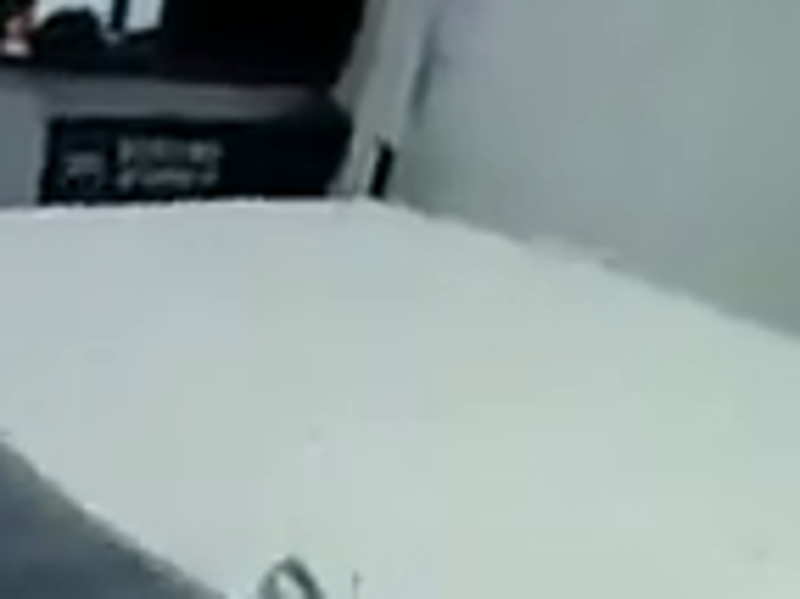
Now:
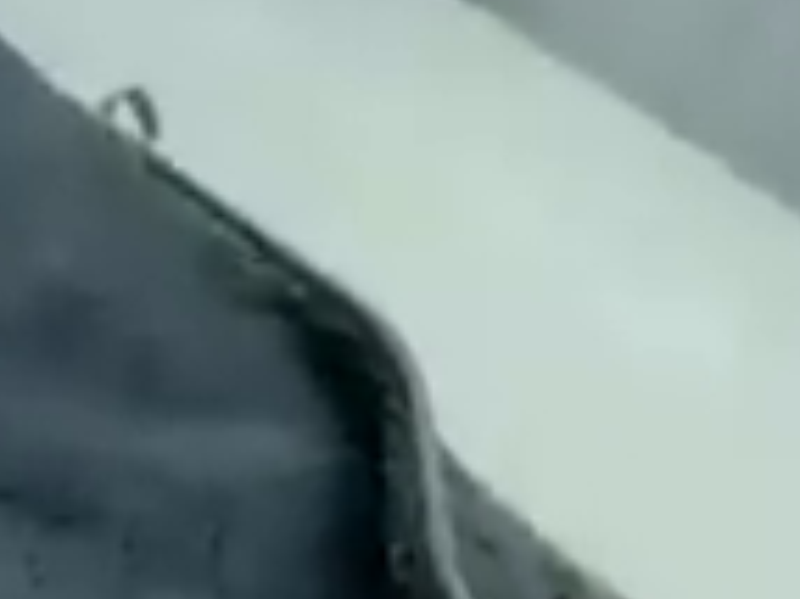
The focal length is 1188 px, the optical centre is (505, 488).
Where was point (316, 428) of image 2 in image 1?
out of view
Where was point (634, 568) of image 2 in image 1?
out of view
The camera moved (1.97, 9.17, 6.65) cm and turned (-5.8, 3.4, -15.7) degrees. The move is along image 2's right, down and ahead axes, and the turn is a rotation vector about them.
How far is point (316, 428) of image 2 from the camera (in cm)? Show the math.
Same point in image 1: out of view, so can't triangulate
Depth by eye: about 23.6 cm
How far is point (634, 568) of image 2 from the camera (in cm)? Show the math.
Same point in image 1: out of view, so can't triangulate
Depth by eye: about 28.8 cm
